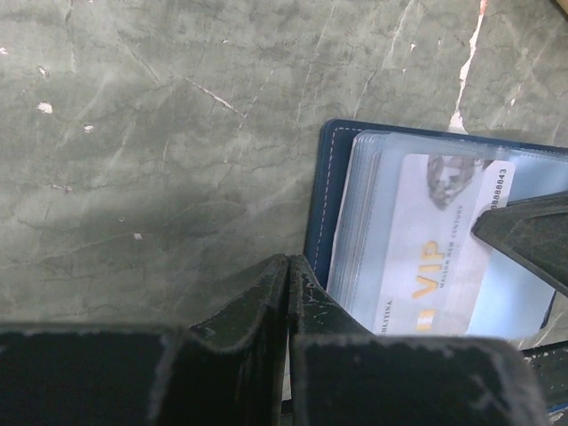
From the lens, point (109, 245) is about 0.124 metres away.
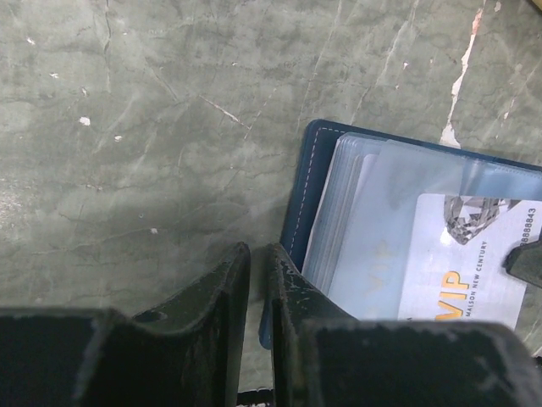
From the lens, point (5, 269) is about 0.124 metres away.
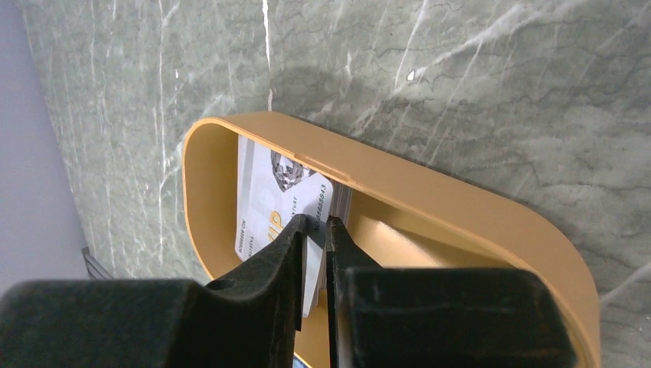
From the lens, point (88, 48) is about 0.333 metres away.
